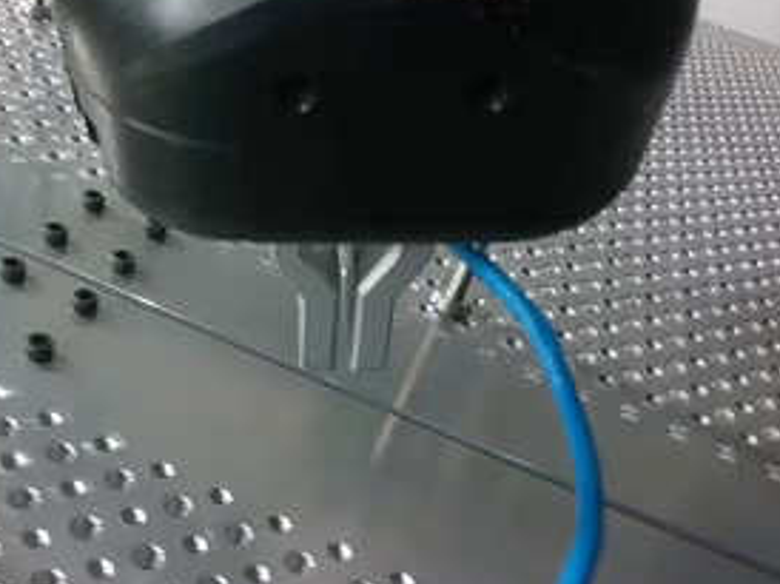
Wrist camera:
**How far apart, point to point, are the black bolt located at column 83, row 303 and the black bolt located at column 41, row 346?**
2.6 cm

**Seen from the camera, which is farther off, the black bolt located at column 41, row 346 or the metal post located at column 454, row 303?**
the metal post

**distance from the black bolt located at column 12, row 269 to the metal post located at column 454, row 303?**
18.2 cm

